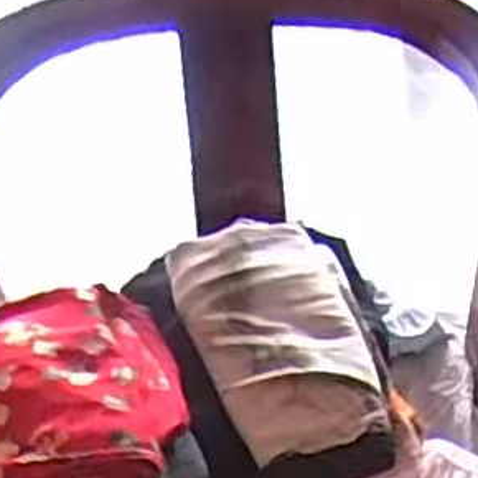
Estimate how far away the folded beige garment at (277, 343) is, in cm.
83.1
